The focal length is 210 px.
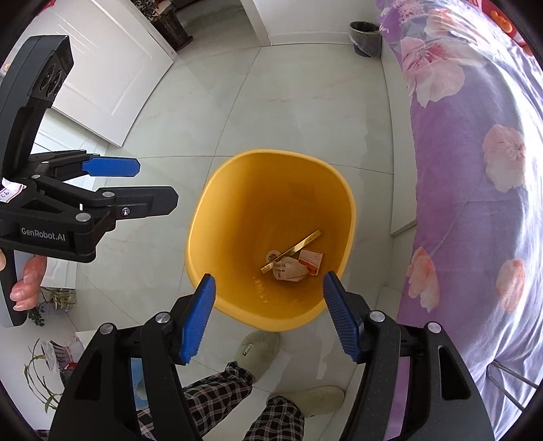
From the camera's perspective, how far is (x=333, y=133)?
656mm

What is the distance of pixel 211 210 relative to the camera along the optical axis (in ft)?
1.011

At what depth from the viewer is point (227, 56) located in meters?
0.934

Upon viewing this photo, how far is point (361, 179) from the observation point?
0.600 meters

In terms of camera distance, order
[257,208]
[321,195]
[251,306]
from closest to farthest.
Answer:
[251,306], [321,195], [257,208]

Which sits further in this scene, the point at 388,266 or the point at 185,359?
the point at 388,266

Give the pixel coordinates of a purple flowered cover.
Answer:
(475,152)

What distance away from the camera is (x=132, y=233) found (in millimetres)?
816

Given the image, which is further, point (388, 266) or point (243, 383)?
point (388, 266)

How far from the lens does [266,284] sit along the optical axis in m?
0.410

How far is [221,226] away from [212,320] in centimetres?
44.2

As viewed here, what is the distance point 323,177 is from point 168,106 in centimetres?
113.4

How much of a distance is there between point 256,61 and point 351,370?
138.3cm

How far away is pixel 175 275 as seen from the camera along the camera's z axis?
0.705 m

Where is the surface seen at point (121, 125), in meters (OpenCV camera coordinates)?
(-0.956, -0.630, 0.967)

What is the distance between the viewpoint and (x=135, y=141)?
0.976 m

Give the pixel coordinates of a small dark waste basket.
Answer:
(366,39)

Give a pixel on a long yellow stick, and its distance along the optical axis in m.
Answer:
[291, 250], 0.441 m

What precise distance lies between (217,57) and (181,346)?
1437 mm

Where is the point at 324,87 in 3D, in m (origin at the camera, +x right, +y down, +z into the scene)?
(0.219, -0.564, 0.709)

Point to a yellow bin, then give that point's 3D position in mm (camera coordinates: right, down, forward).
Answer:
(200,217), at (-102, -9, 290)

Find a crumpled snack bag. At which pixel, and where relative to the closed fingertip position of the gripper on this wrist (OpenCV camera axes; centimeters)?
[288, 269], offset (3.5, 5.8, 29.3)
